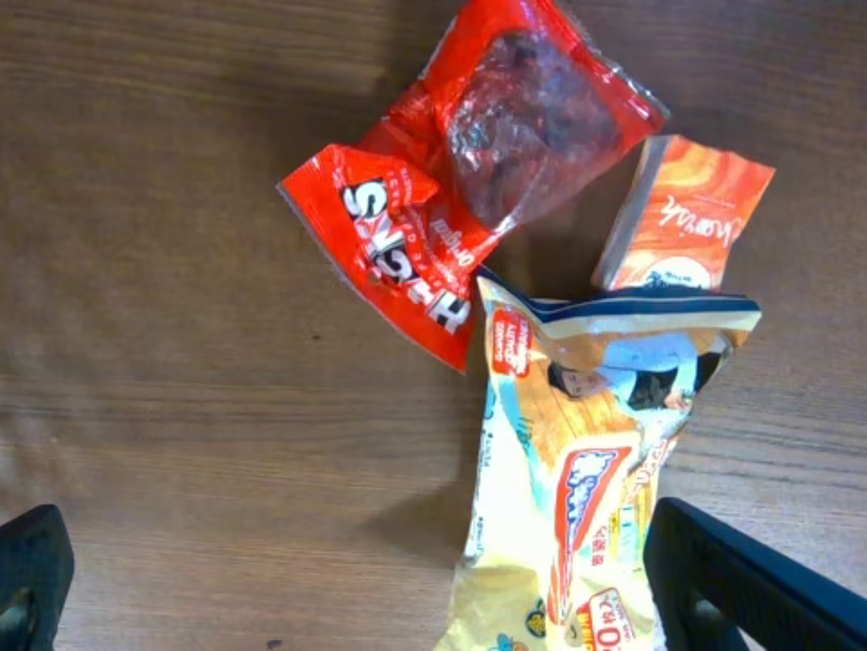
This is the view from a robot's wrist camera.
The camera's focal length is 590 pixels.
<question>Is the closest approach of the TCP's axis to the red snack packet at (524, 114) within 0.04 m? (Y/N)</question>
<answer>N</answer>
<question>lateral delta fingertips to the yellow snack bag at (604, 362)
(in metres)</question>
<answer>Looks like 0.102 m right.</answer>
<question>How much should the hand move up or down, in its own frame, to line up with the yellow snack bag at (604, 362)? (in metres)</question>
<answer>Go 0.050 m down.</answer>
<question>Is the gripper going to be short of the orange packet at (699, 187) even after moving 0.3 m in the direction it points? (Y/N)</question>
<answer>N</answer>
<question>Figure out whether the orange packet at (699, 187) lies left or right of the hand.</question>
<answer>Going by the photo, right.</answer>
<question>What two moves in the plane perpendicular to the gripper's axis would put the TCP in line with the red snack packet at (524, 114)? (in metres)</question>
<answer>You'd move 0.067 m right and 0.045 m up.</answer>
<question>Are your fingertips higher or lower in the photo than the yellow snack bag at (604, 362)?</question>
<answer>In the photo, the fingertips appear lower than the yellow snack bag at (604, 362).</answer>
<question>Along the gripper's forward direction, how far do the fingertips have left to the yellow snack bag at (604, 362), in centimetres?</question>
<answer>14.5 cm.</answer>
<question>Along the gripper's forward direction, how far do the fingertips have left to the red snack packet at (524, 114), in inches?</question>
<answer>Something like 7.3 in.</answer>
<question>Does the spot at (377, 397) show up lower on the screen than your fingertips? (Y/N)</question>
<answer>N.</answer>
